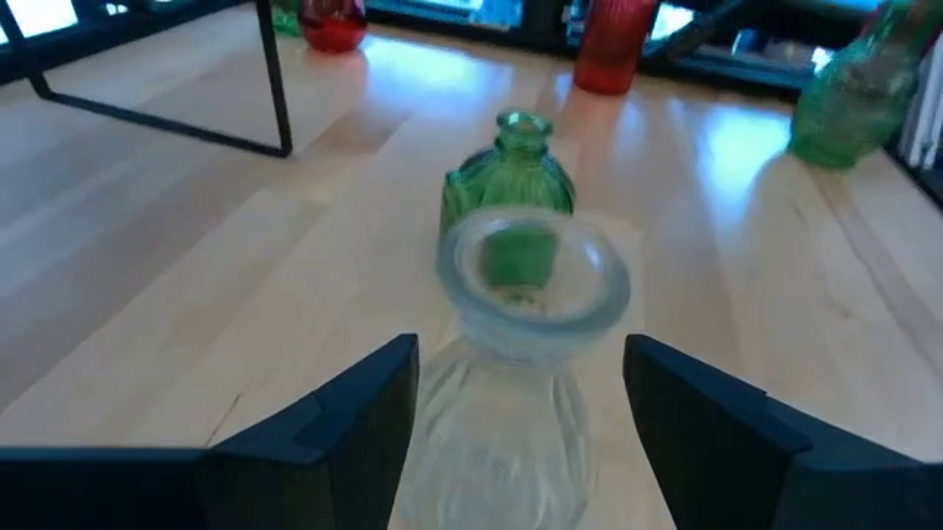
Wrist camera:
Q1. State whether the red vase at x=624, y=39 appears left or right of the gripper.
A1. Right.

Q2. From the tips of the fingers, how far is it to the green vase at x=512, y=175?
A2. 12.5 cm.

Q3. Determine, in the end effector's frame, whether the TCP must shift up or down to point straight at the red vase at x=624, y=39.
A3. Up.

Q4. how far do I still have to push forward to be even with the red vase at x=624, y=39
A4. 38.8 cm.

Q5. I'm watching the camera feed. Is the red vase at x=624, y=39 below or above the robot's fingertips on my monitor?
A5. Above.

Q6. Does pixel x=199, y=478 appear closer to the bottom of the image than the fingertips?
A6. Yes.

